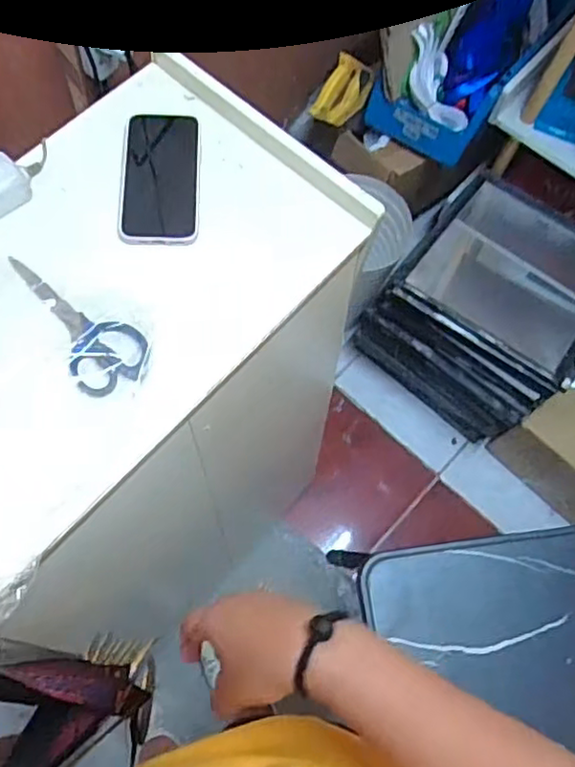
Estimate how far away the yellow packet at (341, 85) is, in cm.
120.4
